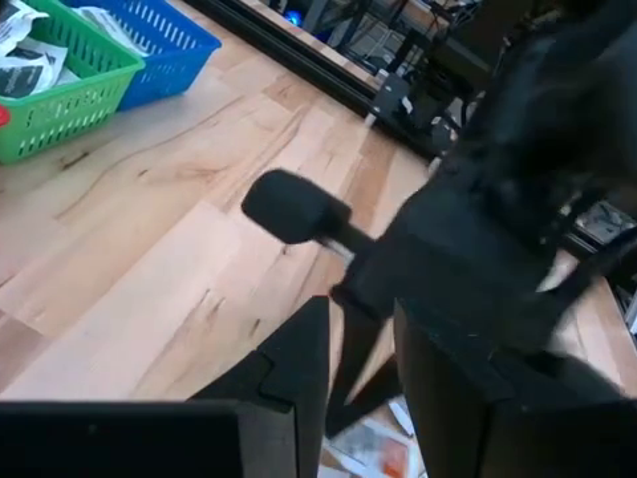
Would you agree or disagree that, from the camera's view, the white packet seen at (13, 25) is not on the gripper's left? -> disagree
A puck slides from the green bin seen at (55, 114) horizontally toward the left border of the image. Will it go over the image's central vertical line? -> no
